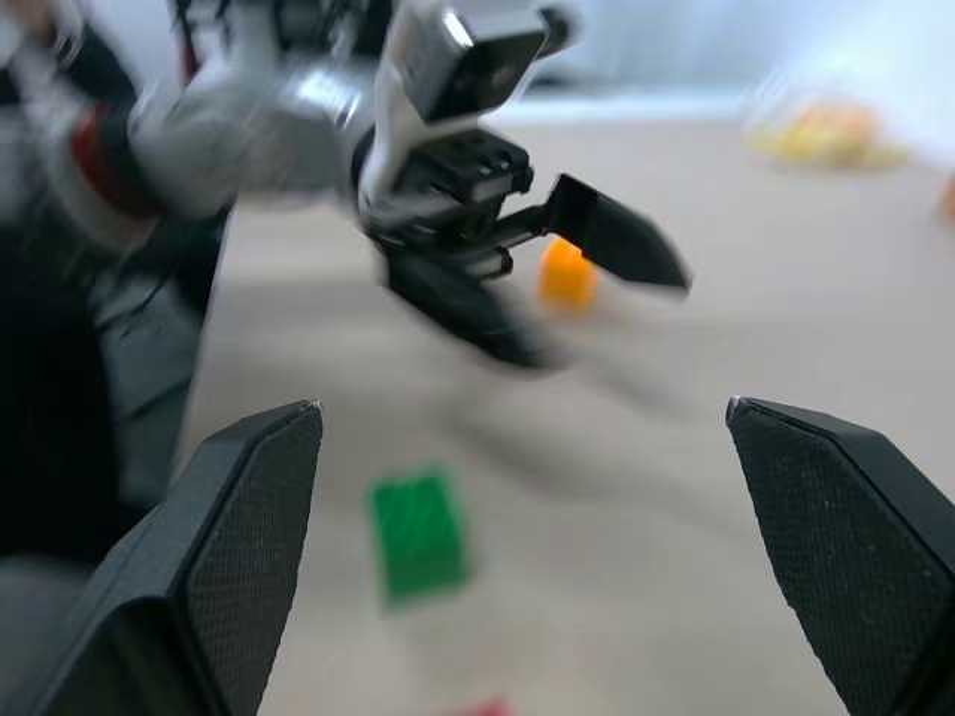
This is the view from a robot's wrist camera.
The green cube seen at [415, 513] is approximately 0.03 m in width.
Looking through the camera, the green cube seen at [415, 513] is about 0.19 m away.
